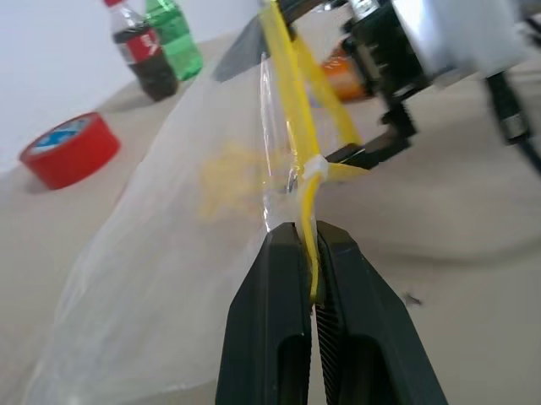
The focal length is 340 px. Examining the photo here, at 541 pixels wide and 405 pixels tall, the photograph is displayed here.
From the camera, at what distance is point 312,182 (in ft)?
0.301

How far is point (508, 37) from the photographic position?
10.3 cm

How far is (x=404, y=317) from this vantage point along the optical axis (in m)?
0.063

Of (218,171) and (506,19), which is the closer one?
(506,19)

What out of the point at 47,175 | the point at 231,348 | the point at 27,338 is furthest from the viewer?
the point at 47,175

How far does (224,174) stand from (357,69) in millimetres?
163

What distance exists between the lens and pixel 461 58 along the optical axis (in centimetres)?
11.5

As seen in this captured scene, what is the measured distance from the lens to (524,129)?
129 millimetres

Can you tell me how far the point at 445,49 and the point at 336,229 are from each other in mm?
84

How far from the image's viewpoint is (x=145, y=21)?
1.563ft

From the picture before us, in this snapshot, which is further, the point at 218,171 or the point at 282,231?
the point at 218,171

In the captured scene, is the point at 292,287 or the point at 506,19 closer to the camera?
the point at 292,287

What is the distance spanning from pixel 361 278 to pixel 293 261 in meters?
0.014

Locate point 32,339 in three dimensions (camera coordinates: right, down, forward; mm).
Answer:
(-164, 93, 225)

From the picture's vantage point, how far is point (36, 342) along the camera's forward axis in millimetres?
220

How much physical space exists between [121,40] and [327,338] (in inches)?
20.75

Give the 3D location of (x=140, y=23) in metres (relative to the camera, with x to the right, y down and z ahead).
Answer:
(-0.186, -0.260, 0.470)

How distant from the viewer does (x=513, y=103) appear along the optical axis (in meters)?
0.121

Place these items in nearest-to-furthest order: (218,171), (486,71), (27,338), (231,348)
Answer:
1. (231,348)
2. (486,71)
3. (27,338)
4. (218,171)

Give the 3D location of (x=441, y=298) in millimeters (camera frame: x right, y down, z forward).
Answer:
(76, 42, 148)

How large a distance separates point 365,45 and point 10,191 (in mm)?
531

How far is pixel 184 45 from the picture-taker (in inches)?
21.04
